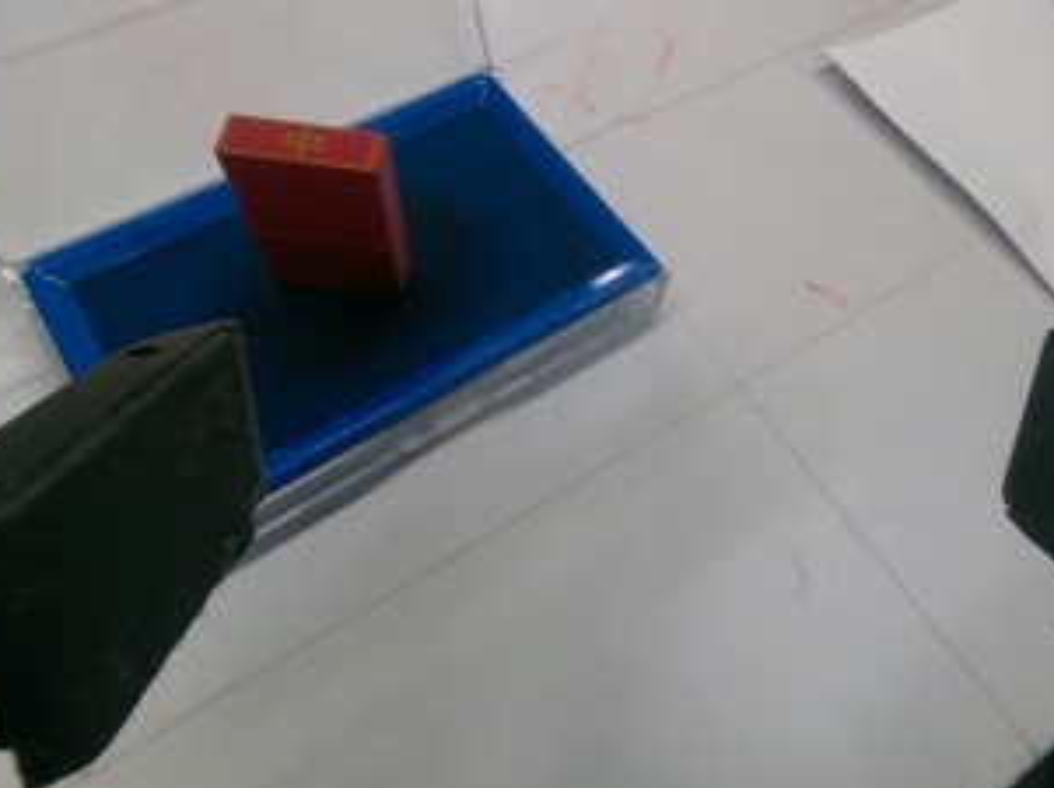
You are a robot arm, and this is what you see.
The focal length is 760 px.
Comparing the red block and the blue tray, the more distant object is the blue tray.
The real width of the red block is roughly 3 cm.
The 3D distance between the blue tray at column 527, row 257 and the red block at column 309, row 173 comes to 6 cm.
